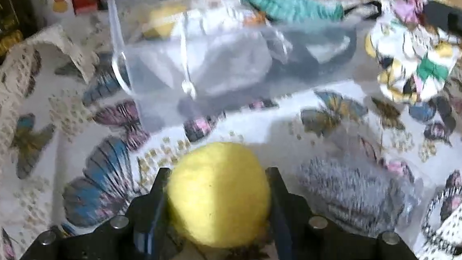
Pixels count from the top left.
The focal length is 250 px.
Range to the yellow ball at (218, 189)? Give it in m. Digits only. 0.091
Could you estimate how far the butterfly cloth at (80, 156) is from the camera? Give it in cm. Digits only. 14.9
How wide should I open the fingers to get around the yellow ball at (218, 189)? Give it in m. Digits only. 0.042
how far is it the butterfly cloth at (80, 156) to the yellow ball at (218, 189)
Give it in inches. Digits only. 4.3
